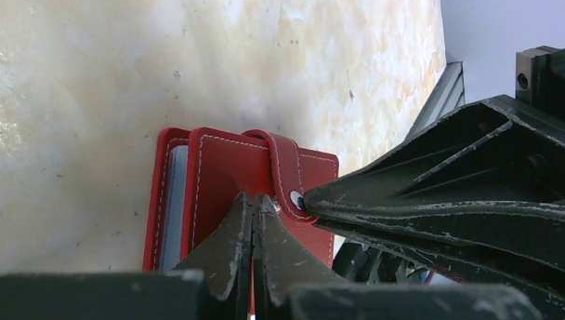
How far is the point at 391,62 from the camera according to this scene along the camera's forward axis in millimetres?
348

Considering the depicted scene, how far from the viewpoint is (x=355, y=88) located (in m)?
0.286

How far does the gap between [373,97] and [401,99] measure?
0.070 meters

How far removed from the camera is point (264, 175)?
0.531 feet

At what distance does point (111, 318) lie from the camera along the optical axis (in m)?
0.030

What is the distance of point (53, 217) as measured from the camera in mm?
112

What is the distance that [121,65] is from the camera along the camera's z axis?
129 millimetres

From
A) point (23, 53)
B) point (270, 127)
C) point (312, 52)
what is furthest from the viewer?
point (312, 52)

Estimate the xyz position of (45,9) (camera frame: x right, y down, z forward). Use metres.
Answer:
(-0.067, -0.043, 0.107)

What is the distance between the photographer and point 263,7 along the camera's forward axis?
0.193m

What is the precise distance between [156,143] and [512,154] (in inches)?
4.94

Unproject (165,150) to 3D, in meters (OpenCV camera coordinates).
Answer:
(-0.042, -0.004, 0.140)

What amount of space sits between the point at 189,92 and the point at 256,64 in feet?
0.154

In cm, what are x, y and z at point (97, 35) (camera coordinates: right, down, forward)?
(-5.8, -3.9, 12.1)

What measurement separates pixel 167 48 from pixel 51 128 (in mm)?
53

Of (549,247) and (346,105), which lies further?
(346,105)

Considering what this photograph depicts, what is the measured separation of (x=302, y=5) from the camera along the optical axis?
223mm

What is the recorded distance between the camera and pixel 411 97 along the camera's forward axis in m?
0.394

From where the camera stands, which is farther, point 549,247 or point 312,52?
point 312,52

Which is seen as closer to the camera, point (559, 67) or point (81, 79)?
point (81, 79)

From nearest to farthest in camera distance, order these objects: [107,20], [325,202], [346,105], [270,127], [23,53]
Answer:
[23,53] → [107,20] → [325,202] → [270,127] → [346,105]

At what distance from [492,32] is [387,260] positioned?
14.69 inches

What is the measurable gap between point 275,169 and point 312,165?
29 millimetres
